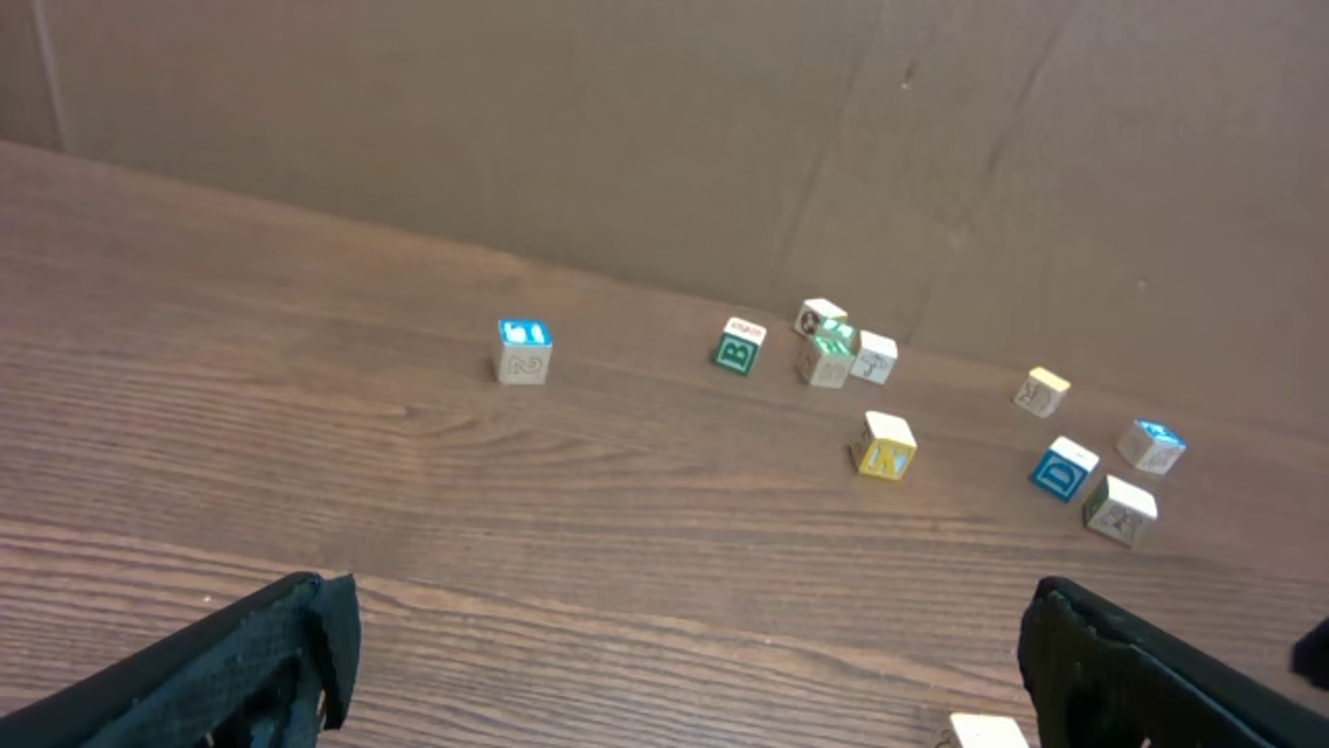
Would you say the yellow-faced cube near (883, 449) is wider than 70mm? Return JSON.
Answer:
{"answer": false}
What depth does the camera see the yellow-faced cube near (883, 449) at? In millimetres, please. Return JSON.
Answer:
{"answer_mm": 436}
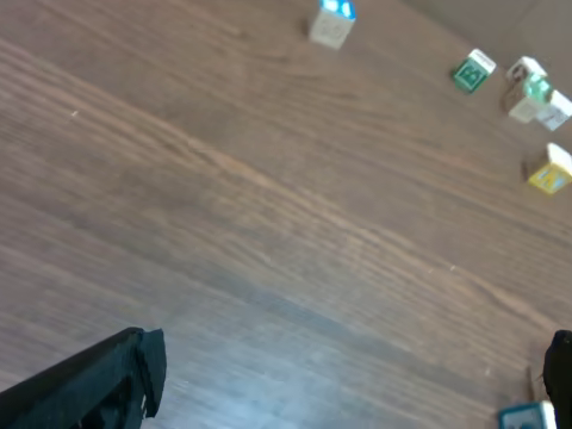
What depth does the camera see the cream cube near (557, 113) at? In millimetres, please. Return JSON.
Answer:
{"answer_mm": 449}
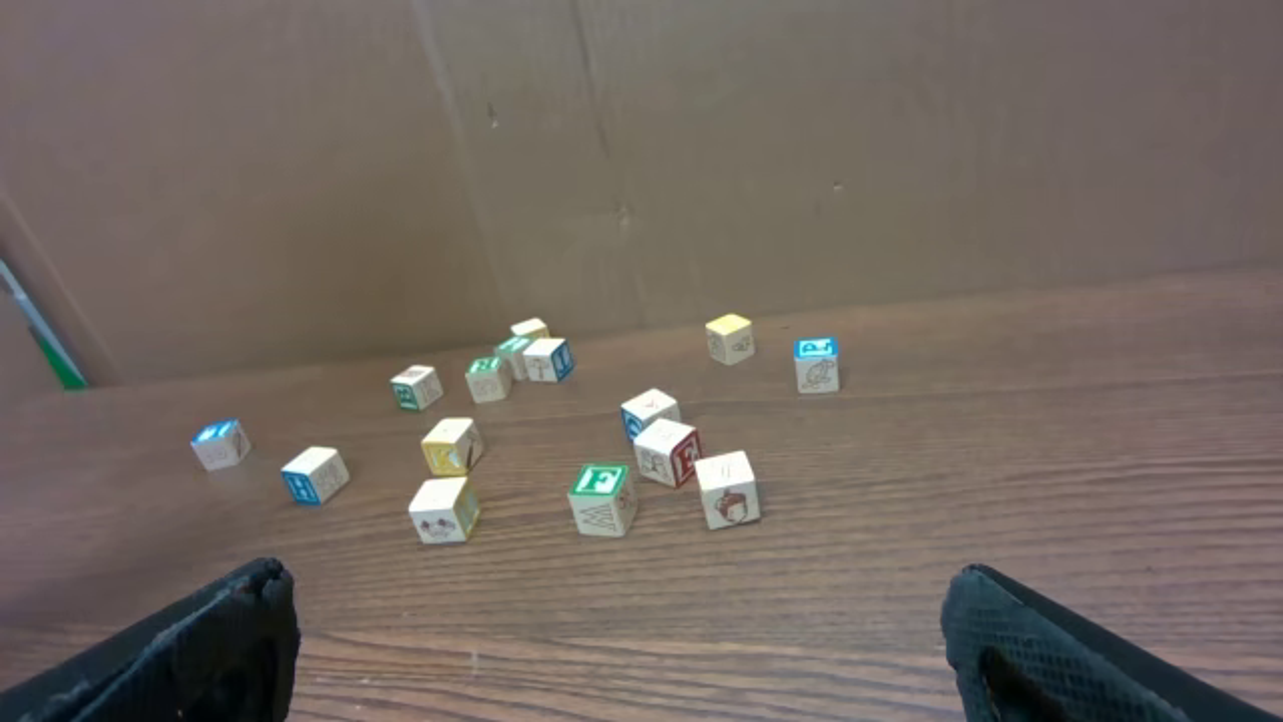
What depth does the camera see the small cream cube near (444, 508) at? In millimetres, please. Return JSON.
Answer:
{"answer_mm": 399}
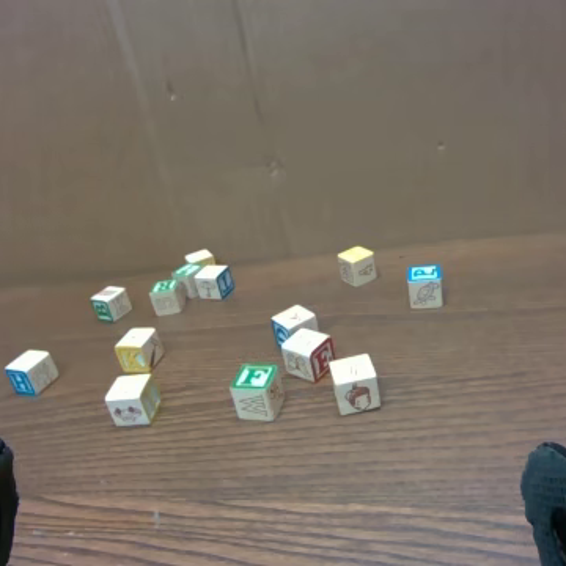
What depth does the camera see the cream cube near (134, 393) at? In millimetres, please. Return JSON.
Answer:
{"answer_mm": 403}
